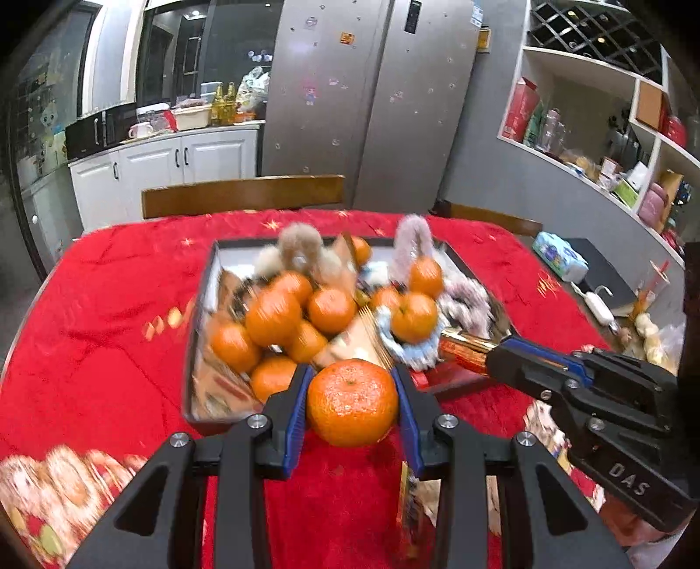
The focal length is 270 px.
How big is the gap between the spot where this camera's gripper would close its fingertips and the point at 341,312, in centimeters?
6.5

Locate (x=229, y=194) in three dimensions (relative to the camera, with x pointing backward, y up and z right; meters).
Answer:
(-0.527, 0.240, -0.275)

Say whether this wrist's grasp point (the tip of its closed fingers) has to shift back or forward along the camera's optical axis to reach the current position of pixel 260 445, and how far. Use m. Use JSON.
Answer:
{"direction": "back", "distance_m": 0.060}

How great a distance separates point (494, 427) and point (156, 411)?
0.28m

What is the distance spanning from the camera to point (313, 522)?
12.6 centimetres

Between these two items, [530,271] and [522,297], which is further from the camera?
[530,271]

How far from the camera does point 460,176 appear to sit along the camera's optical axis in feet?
3.82

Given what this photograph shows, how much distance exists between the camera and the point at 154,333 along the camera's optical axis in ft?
0.66

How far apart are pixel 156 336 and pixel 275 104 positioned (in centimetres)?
100.5

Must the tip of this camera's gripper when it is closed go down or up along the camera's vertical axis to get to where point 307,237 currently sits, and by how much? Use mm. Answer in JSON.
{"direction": "up", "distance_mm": 86}

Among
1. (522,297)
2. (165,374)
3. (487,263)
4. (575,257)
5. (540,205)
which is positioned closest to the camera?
(165,374)

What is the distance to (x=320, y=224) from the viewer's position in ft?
1.30

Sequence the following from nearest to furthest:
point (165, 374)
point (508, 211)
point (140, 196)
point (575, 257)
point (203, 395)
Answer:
point (203, 395) → point (165, 374) → point (575, 257) → point (508, 211) → point (140, 196)

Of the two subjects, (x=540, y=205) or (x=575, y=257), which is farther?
(x=540, y=205)

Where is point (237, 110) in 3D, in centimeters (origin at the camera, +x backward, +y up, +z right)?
(-113.7, 108.4, -64.3)

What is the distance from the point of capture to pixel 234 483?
0.05m

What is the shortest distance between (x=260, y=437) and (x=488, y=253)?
473 millimetres

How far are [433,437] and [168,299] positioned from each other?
273mm

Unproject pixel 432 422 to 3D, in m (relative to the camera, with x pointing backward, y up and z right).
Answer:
(-0.079, -0.040, 0.026)

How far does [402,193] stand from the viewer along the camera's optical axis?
4.063ft

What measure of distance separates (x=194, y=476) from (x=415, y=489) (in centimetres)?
15.5

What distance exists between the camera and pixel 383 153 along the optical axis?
1.07 meters

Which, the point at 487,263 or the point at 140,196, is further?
the point at 140,196

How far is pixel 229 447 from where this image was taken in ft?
0.21

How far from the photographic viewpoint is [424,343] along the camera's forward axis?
19.2 cm

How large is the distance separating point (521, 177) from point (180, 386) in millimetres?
1209

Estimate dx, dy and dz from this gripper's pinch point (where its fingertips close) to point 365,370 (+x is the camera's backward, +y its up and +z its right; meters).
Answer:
(0.027, 0.007, 0.006)
